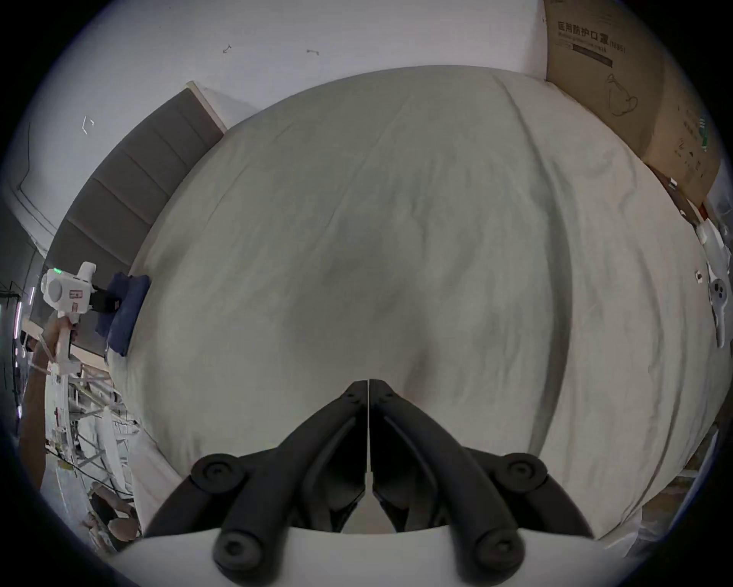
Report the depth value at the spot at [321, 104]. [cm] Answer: Around 42.4 centimetres.
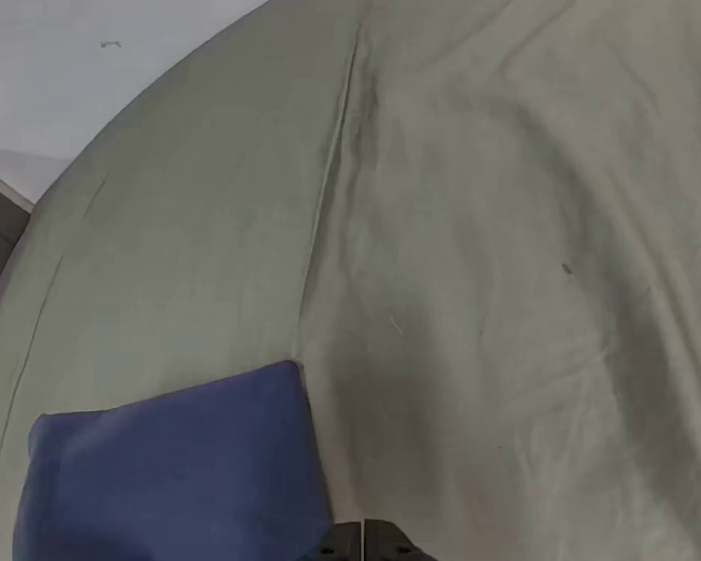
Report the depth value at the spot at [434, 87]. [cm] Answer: Around 30.1 centimetres.
